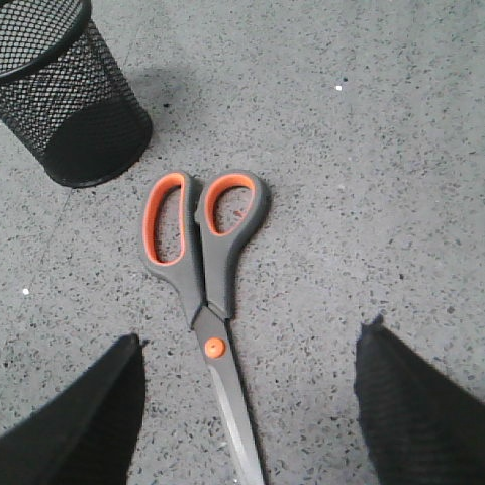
- What is the lateral distance, with direction, from the gripper tips to the scissors at (201, 273) (inches)? Leave out the unit. Count right as positive.
= -1
- In the approach direction, what's the distance between the fingertips and the scissors at (201, 273) (inches)? Leave out the unit.
= 6
